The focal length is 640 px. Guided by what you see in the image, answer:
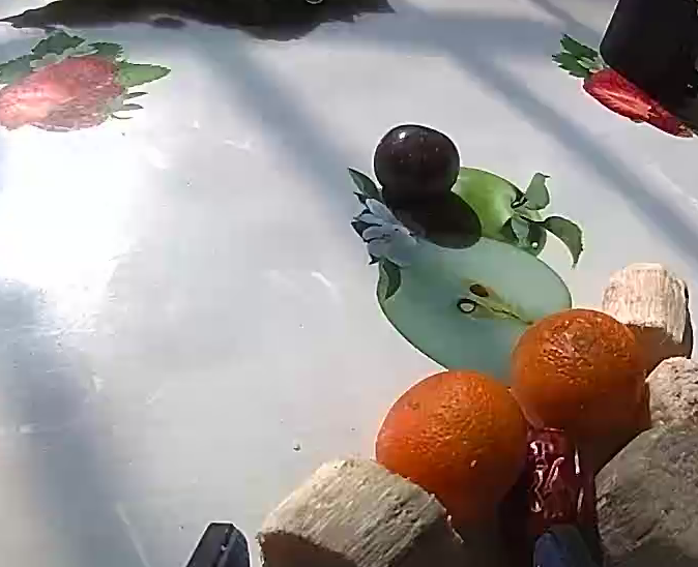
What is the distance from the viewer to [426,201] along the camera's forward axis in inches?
7.74

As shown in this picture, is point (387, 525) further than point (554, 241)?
No

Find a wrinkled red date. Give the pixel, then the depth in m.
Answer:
(551, 487), 0.120 m

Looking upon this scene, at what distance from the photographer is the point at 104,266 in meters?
0.166

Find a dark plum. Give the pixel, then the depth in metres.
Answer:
(416, 161), 0.189 metres

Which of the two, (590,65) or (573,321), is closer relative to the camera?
(573,321)

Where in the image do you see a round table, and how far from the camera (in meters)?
(2,317), 0.150 meters

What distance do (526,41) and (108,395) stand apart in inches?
10.54

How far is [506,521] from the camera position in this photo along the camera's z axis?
12.3cm

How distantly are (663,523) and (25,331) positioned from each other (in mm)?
154

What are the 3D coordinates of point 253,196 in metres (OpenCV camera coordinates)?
(-0.029, -0.027, 0.192)

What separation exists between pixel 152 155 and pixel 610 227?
156mm

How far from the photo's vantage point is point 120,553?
116 mm

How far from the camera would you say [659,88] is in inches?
11.43

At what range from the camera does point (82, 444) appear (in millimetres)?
130

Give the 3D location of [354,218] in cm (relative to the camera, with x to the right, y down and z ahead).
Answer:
(0.2, -1.9, 19.0)

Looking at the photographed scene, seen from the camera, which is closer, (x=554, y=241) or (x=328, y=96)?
(x=554, y=241)

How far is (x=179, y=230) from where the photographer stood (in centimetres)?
17.8

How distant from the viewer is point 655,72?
0.288 m
